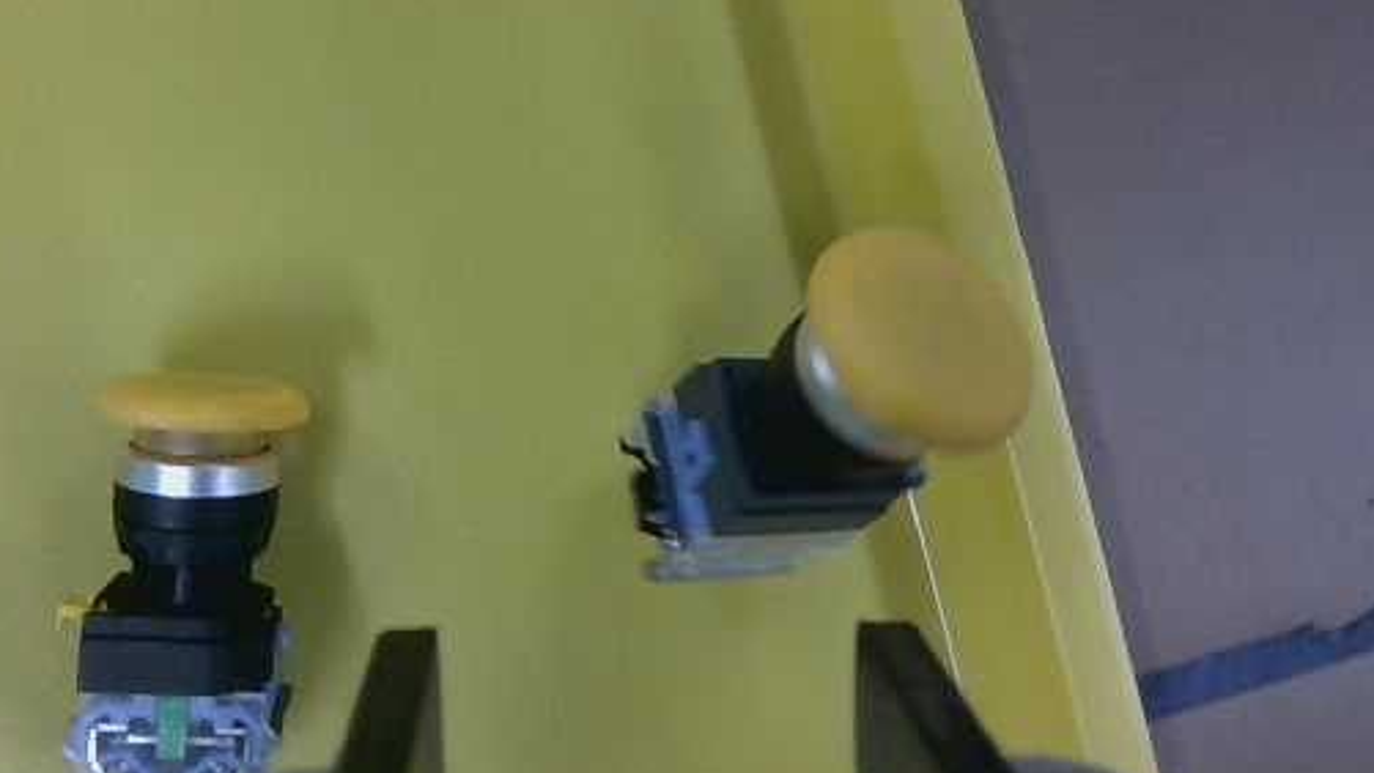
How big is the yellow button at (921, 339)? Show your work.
Physical size: about 3.9 cm
Edge pixels: (862, 231), (980, 447)
Size in pixels = sqrt((980 - 862)^2 + (447 - 231)^2) = 246 px
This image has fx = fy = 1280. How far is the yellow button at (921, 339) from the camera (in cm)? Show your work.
Depth = focal length * physical size / size in pixels = 1280 * 3.9 / 246 = 20.3 cm
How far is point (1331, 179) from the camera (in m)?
0.284
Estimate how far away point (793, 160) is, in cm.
26.8
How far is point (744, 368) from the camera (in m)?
0.219
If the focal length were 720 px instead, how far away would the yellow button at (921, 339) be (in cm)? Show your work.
Depth = focal length * physical size / size in pixels = 720 * 3.9 / 246 = 11.4 cm
